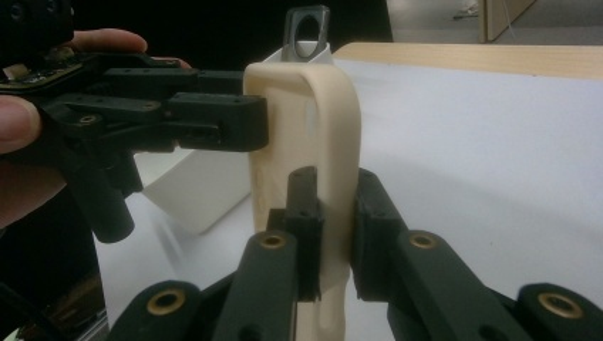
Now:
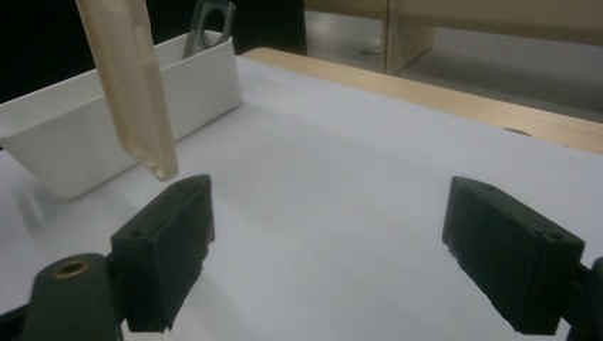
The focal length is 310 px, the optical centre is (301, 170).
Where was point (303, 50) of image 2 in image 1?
[389, 32]
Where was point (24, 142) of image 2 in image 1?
[159, 188]
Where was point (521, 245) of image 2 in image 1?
on the gripper
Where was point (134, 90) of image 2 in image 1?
hidden
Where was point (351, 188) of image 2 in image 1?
[508, 207]
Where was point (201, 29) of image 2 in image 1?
[294, 41]
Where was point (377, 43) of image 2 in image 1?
[472, 3]
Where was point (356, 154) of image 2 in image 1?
[502, 160]
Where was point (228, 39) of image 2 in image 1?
[325, 46]
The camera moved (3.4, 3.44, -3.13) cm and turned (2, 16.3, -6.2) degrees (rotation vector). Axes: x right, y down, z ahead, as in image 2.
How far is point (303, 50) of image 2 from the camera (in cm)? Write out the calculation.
Match in image 1: (389, 32)
Lens distortion: small
With the camera's turn undone = (389, 32) rotated by (-2, -16.3, 6.2) degrees = (311, 56)
Parallax in x = 311 − 303 = 8 px, too small to triangulate
Estimated depth ≈ 155.7 cm
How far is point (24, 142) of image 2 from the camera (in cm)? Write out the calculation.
Match in image 1: (159, 188)
Lens distortion: small
With the camera's turn undone = (159, 188) rotated by (-2, -16.3, 6.2) degrees = (30, 180)
Parallax in y = 180 − 142 = 38 px
Pixels from centre = 180 − 170 = 10 px
Depth = (focal length × move down − pixels from centre × move ahead) / parallax = (310 × 3.44 − 10 × (-3.13)) / 38 = (1066.4 − (-31.3)) / 38 = 1097.7 / 38 = 28.9 cm
